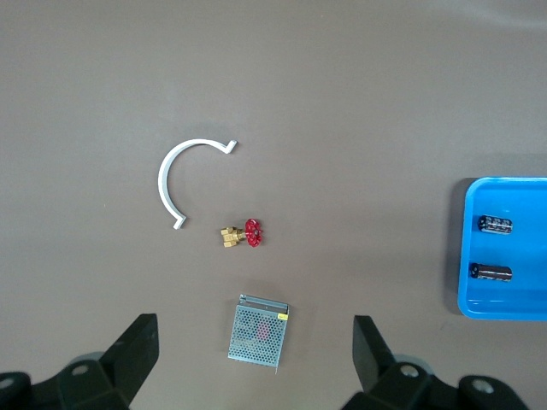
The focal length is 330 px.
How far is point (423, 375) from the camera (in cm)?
10.3
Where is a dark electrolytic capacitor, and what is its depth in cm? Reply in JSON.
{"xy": [479, 271], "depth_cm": 60.2}
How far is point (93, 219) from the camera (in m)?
0.655
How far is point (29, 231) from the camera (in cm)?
66.5
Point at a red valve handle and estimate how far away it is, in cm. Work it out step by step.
Location: (253, 232)
Edge pixels: (253, 219), (253, 246)
Size in pixels = 246 - 219 = 27 px
True size ≈ 5.0 cm
Depth = focal length · true size / size in pixels = 330 · 5.0 / 27 = 61.1 cm
